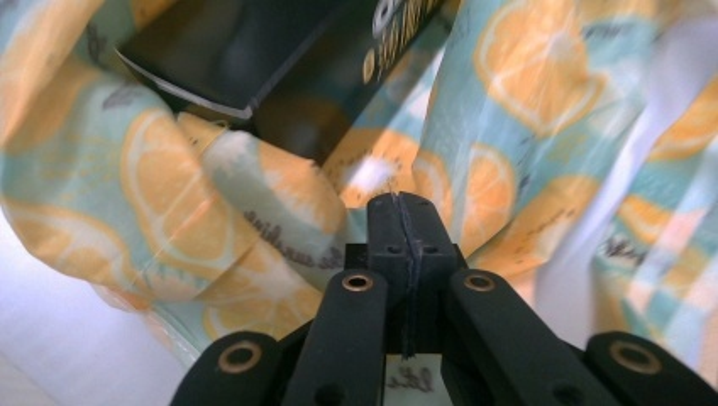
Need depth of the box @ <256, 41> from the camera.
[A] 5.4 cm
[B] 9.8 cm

[B]

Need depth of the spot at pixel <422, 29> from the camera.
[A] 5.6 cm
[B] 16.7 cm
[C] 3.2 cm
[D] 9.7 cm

[B]

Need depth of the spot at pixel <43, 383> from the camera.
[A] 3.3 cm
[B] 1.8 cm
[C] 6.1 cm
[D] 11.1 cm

[D]

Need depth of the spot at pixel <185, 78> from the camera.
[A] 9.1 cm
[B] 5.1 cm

[A]

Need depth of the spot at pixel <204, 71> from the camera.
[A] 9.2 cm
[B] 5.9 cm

[A]

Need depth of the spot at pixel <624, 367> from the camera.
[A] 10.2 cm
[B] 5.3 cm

[B]

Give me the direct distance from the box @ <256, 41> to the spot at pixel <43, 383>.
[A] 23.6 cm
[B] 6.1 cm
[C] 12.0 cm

[C]

